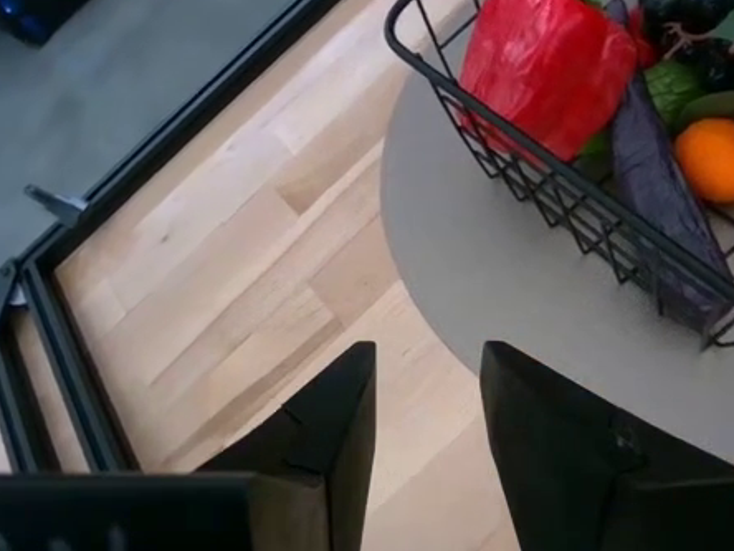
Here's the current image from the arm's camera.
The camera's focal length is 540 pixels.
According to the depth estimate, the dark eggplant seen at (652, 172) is 9.8 inches from the camera.
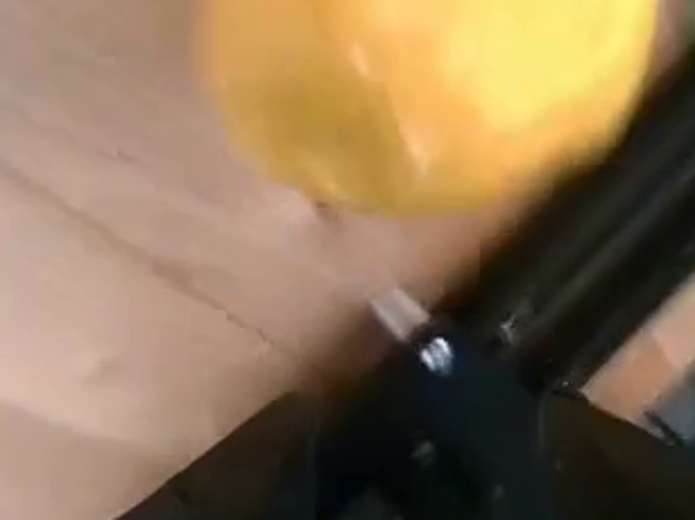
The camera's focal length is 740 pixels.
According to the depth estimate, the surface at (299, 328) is 8.1 inches from the camera.
